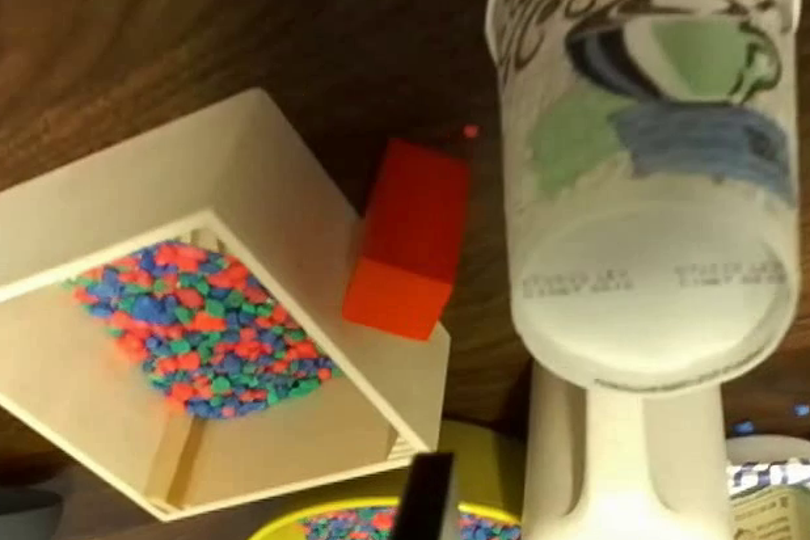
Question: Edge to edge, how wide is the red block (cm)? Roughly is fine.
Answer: It measures about 3 cm.

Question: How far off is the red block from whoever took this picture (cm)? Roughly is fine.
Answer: Around 31 cm.

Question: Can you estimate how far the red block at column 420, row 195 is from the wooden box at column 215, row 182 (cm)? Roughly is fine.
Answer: ~6 cm

